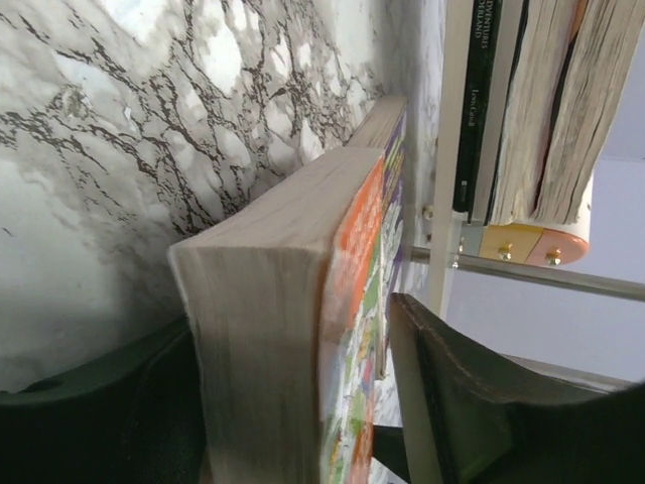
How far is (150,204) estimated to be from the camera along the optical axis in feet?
0.412

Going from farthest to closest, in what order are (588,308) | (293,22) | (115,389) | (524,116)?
1. (588,308)
2. (524,116)
3. (293,22)
4. (115,389)

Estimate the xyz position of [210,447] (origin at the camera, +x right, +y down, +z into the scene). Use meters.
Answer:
(-0.028, 0.052, 0.109)

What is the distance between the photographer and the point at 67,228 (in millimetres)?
102

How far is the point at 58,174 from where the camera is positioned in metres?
0.097

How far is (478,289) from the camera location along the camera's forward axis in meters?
0.911

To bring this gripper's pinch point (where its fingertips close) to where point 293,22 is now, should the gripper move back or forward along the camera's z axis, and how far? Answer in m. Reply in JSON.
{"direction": "forward", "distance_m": 0.041}

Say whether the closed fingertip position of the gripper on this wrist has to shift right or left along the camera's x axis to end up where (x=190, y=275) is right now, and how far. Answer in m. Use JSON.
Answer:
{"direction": "left", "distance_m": 0.024}

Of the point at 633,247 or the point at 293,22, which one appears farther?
the point at 633,247

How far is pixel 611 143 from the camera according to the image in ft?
2.802

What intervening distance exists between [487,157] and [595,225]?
710mm

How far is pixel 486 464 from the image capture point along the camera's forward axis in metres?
0.060

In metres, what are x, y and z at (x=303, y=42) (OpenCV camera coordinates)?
(-0.009, -0.092, 0.203)

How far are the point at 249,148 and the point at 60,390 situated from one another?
119 millimetres

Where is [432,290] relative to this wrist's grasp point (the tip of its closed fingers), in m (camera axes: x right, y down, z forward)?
(0.117, 0.029, 0.292)

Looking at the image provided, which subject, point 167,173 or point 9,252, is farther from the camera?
point 167,173

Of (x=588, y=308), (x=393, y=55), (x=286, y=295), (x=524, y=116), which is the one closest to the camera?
(x=286, y=295)

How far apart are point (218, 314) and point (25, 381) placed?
4.6 centimetres

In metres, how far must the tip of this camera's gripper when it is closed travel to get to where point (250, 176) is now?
0.059

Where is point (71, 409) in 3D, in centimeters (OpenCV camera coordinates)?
(-3.2, 2.2, 5.6)

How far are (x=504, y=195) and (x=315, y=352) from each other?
0.277m

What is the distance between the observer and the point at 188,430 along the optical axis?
10.2 centimetres

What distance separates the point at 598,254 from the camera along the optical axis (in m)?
0.867

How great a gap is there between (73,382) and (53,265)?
36 mm

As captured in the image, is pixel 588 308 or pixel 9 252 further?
pixel 588 308

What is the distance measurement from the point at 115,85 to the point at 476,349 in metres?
0.106

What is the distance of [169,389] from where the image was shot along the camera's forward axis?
9.0cm
